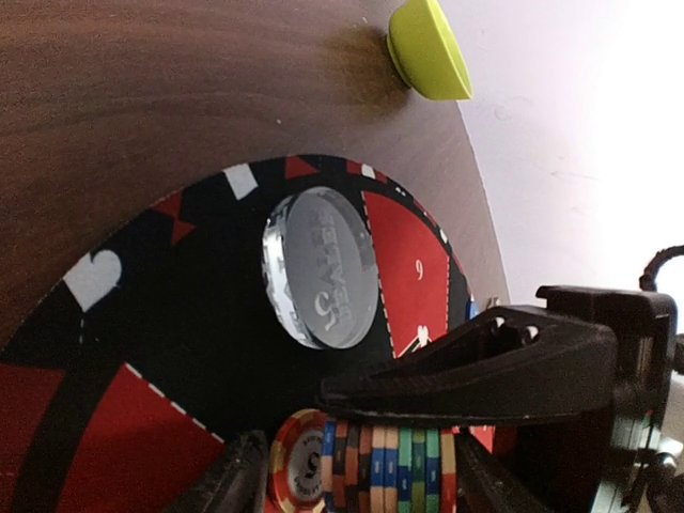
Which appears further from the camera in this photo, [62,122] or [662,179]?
[662,179]

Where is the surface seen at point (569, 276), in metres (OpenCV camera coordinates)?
(0.428, 0.017, 0.623)

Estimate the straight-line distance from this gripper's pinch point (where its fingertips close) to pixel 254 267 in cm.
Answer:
6.3

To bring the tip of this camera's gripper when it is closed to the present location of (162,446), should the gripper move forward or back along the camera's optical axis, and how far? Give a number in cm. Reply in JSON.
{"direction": "back", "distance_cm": 2.2}

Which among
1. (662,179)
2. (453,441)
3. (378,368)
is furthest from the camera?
(662,179)

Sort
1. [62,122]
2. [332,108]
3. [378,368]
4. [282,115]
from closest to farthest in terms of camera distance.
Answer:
[62,122] < [378,368] < [282,115] < [332,108]

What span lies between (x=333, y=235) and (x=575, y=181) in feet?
1.967

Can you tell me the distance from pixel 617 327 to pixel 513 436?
0.175 ft

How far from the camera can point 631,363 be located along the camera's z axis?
75 millimetres

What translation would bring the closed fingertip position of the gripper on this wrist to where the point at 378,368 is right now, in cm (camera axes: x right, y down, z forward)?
(0.7, -2.2, 1.3)

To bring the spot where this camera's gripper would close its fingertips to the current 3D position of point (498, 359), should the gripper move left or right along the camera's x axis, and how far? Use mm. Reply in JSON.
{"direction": "right", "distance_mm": 35}

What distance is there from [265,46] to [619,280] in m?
0.738

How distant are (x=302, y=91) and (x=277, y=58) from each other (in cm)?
2.0

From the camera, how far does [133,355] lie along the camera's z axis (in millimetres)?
71

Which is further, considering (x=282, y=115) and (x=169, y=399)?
(x=282, y=115)

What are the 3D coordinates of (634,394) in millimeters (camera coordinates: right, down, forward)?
(74, 33, 70)

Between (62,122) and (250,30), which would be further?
(250,30)

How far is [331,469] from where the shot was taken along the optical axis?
82 mm

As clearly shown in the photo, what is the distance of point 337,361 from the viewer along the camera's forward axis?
0.139 m

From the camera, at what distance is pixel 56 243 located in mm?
60

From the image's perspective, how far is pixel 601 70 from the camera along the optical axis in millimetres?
452

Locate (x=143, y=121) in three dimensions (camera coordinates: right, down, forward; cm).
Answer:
(-5.8, -4.0, 8.3)

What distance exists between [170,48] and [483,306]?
0.406m

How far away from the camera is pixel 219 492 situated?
6.4 centimetres

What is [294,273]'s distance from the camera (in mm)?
118

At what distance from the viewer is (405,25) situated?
0.245 meters

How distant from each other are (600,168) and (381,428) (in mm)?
656
